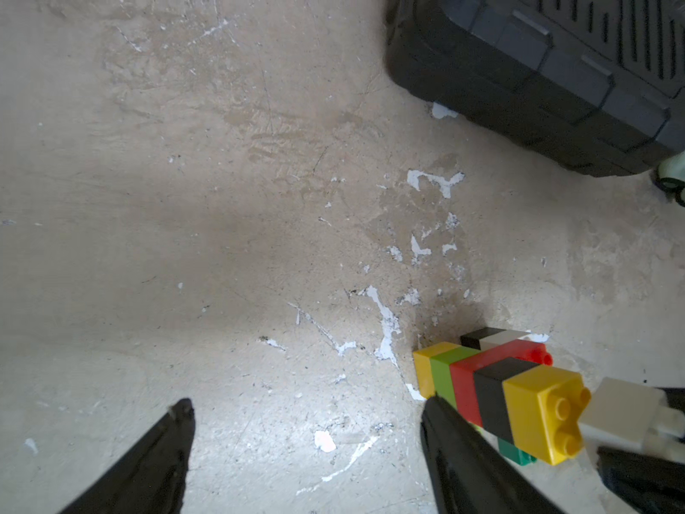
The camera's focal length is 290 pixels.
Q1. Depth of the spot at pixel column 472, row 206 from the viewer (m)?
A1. That's 0.271m.

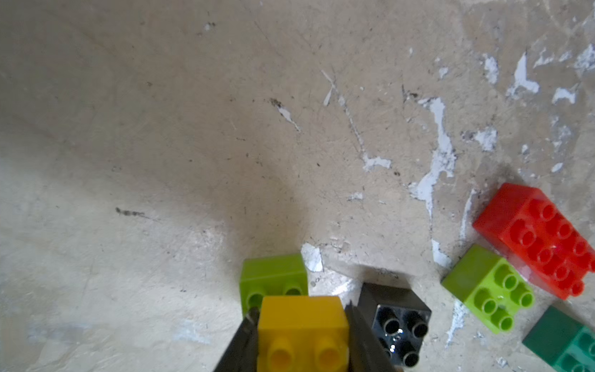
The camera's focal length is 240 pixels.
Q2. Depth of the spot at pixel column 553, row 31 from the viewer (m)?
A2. That's 0.127m.

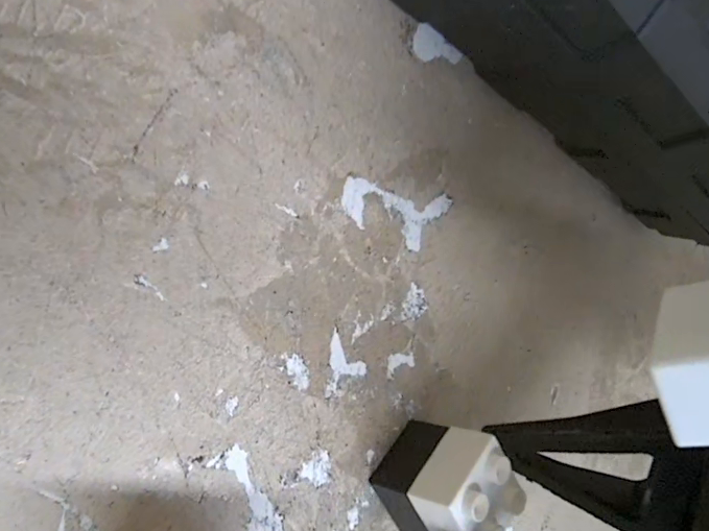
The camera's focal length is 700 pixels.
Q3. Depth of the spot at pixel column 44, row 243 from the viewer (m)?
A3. That's 0.179m.

